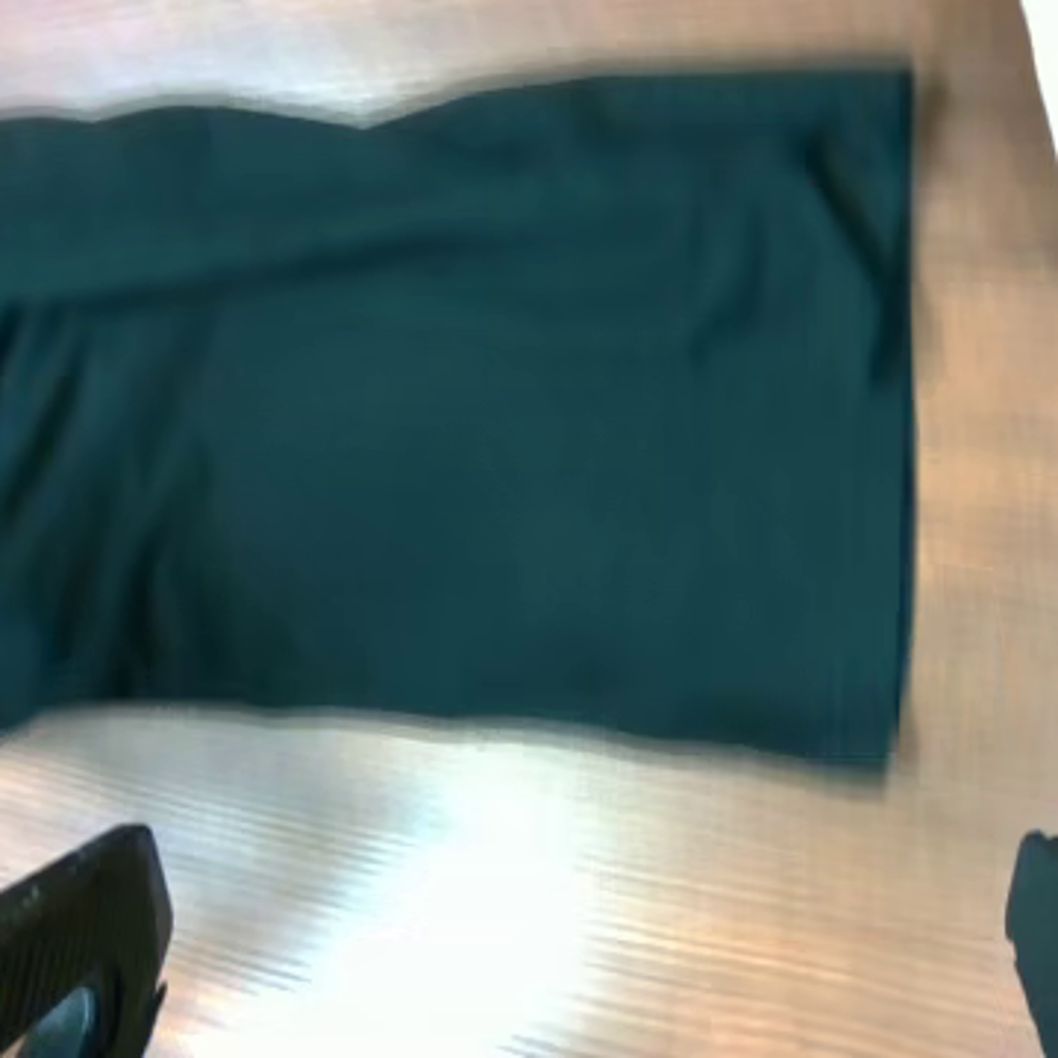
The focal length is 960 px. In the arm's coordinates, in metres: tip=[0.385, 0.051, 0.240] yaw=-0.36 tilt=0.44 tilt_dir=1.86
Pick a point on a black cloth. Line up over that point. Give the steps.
Black cloth: pixel (242, 407)
Where the gripper would land: (804, 570)
Gap right in the image ≈ -0.231 m
Gap up in the image ≈ 0.058 m
Image right, in the arm's axes = (cos(yaw), sin(yaw)) = (cos(-0.36), sin(-0.36)) = (0.936, -0.352)
Image up, in the arm's axes = (-sin(yaw), cos(yaw)) = (0.352, 0.936)
Move = gap right × image right + gap up × image up = -0.231 × (0.936, -0.352) + 0.058 × (0.352, 0.936) = (-0.196, 0.136) m
Goal = tip + move = (0.385, 0.051) + (-0.196, 0.136) = (0.189, 0.187) m
Distance to move = √((-0.196)² + 0.136²) = 0.239 m
Lined up before the move (within 0.02 m)? 0.239 ≥ 0.02, so no
